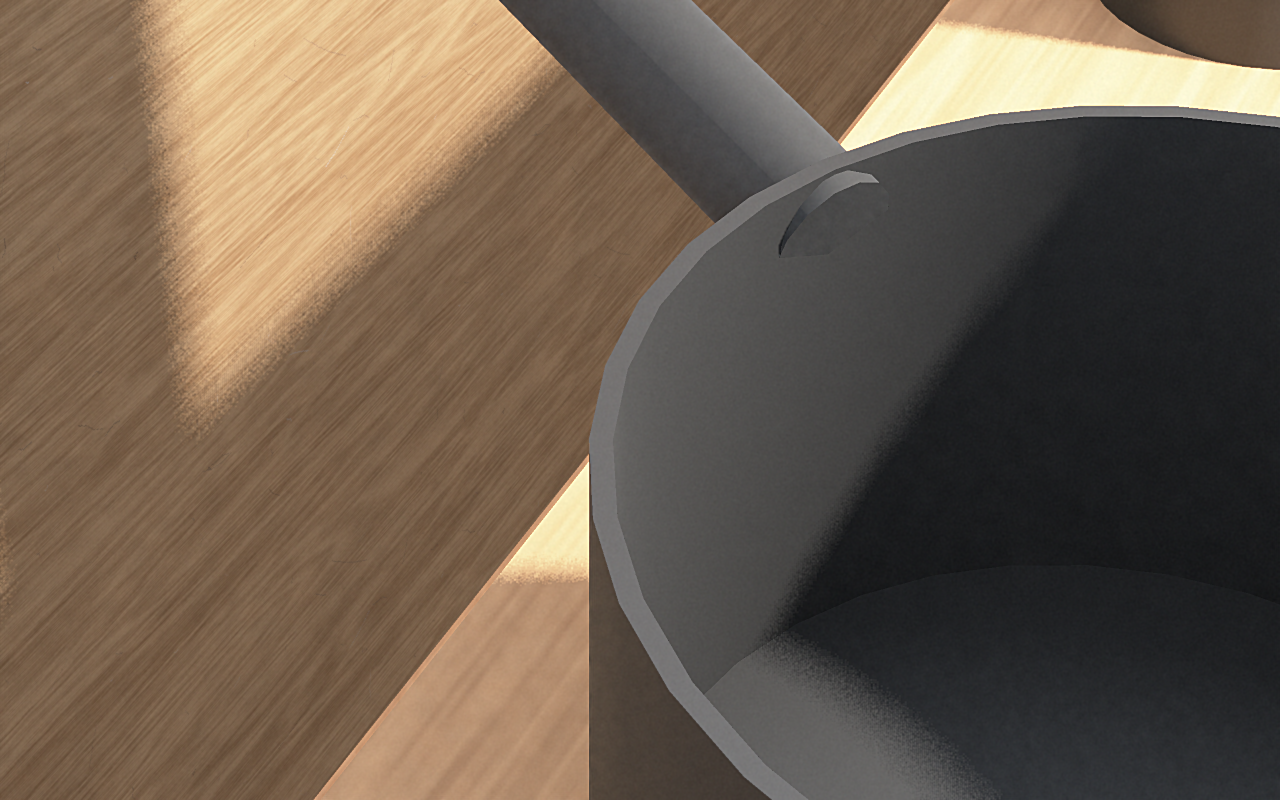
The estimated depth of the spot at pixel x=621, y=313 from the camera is 121.8 centimetres.
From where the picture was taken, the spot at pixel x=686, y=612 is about 38.2 centimetres away.
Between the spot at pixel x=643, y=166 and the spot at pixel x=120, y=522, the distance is 42.0 centimetres.
